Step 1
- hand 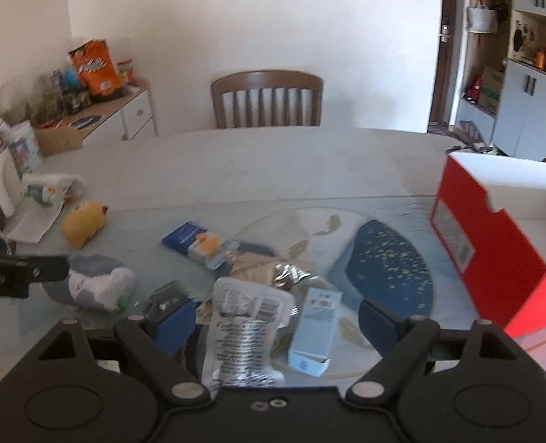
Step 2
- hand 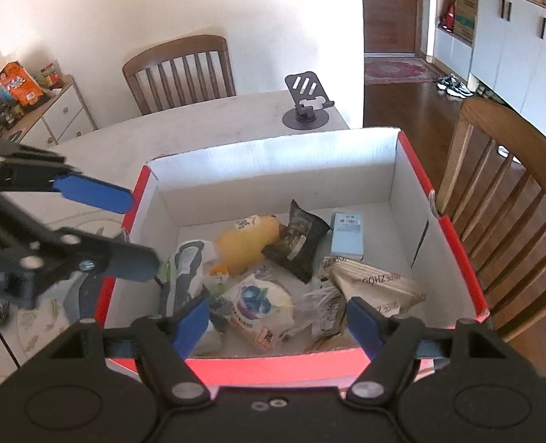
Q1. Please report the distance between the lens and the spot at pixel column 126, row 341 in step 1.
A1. 73 millimeters.

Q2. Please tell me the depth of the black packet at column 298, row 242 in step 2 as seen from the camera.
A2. 307 millimeters.

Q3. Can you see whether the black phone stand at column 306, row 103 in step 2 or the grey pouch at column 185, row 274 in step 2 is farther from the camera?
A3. The black phone stand.

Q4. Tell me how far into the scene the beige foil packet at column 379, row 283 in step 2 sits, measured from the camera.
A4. 238 millimeters.

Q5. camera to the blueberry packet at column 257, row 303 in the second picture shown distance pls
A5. 250 millimeters.

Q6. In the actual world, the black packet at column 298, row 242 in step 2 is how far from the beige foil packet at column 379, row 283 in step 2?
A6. 98 millimeters.

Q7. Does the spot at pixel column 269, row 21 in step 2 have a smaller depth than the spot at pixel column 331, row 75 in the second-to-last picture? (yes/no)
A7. Yes.

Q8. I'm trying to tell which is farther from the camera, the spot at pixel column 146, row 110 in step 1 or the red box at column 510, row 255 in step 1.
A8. The spot at pixel column 146, row 110 in step 1.

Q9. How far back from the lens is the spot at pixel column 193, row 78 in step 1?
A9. 1114 millimeters.

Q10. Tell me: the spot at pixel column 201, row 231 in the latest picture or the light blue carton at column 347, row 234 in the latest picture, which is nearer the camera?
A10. The light blue carton at column 347, row 234 in the latest picture.

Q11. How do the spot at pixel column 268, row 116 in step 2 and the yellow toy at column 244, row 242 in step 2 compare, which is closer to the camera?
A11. The yellow toy at column 244, row 242 in step 2.

